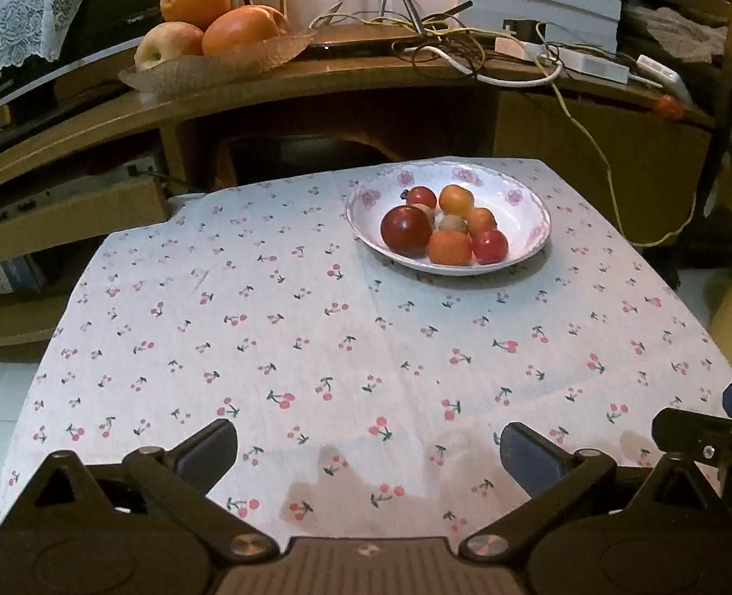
### Which is the more faraway one, point (175,171) or point (176,293)? Tell me briefly.
Farther: point (175,171)

### Estimate the distance from the camera to point (187,274). Answer in millimeters. Tell me briefly.
The depth is 352 millimeters.

### Is it more than 200 millimeters from the camera to point (630,140)? (yes/no)
Yes.

### I'd like to know the distance between point (630,140) and point (176,293). Answer in millimeters. Tell me briefly.
My estimate is 636 millimeters.

### Distance of point (487,287) from the lens, in millimeters? Tell me briefly.
Roughly 319 millimeters from the viewpoint.

### Who is nearer to the camera, point (462,355) or point (401,18)? Tell me briefly.
The nearer one is point (462,355).

### If I drew a straight line from point (187,274) to point (487,287), how long would it be, in millimeters? Tell me briefly.
~267 millimeters

